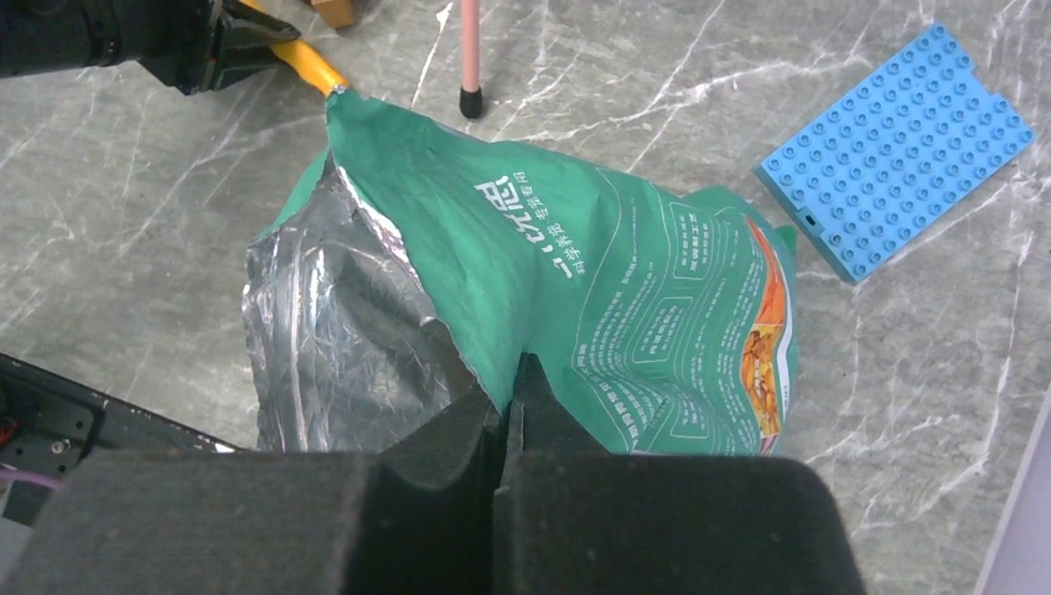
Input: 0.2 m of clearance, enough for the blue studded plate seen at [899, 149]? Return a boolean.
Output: True
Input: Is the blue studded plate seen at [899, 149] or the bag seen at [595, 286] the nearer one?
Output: The bag.
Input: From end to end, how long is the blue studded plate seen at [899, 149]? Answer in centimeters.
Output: 18.9 cm.
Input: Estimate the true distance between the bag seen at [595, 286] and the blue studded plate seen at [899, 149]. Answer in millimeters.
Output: 416 mm.
